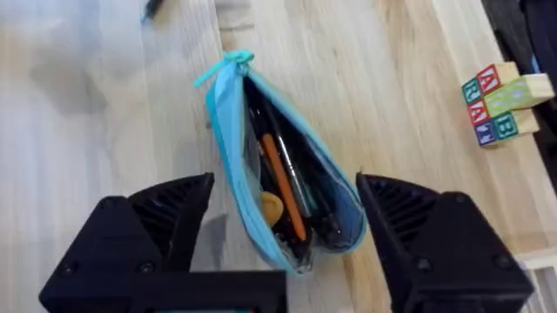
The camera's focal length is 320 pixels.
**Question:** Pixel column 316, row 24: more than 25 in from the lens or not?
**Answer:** no

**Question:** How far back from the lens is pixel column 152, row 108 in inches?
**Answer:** 14.2 in, roughly.

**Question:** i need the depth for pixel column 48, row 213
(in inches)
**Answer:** Looks like 12.4 in.

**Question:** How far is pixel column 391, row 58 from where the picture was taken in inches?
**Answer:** Around 17.1 in.

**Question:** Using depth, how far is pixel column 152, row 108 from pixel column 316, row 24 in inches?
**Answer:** approx 9.3 in

